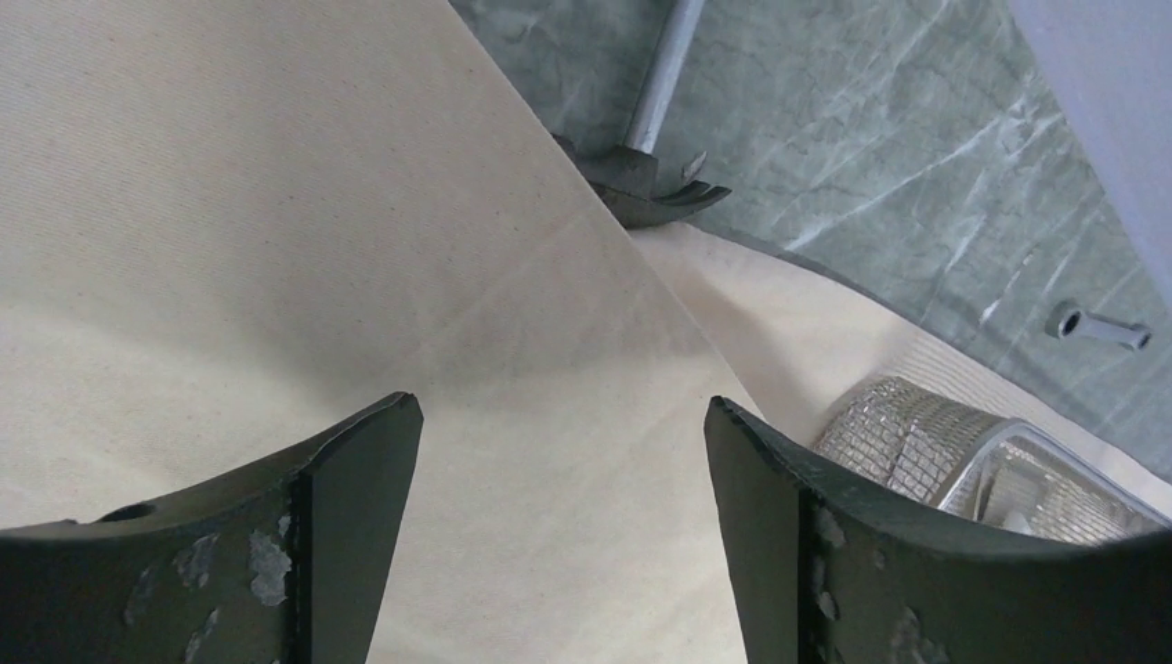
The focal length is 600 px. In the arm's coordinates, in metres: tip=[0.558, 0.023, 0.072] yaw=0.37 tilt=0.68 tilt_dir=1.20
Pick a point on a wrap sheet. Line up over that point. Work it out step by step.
Wrap sheet: pixel (311, 231)
Where the gripper would land: (491, 335)
Offset right in the image ≈ -0.046 m
Offset up in the image ≈ 0.038 m
Image right, in the arm's axes = (cos(yaw), sin(yaw)) = (cos(0.37), sin(0.37)) = (0.932, 0.362)
Image up, in the arm's axes = (-sin(yaw), cos(yaw)) = (-0.362, 0.932)
Move = offset right · image right + offset up · image up = -0.046 · (0.932, 0.362) + 0.038 · (-0.362, 0.932) = (-0.057, 0.019) m
New position = tip + move = (0.558, 0.023) + (-0.057, 0.019) = (0.501, 0.042) m
Length of the move = √((-0.057)² + 0.019²) = 0.060 m
Lined up to begin with (within 0.02 m)? 0.060 ≥ 0.02, so no
